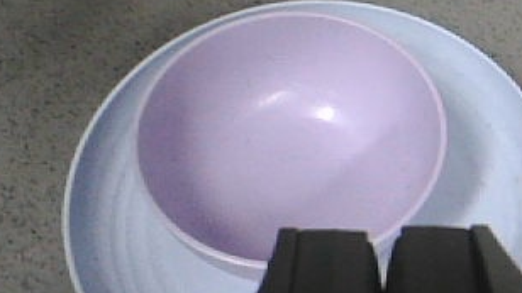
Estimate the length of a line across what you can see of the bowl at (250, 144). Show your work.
Actual size ≈ 13.3 cm
Opposite edges: (138, 166), (442, 108)
Size in pixels = √((442 - 138)² + (166 - 108)²) = 309 px
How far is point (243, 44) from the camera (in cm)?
40.2
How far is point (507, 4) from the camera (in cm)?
50.0
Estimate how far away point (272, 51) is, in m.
0.408
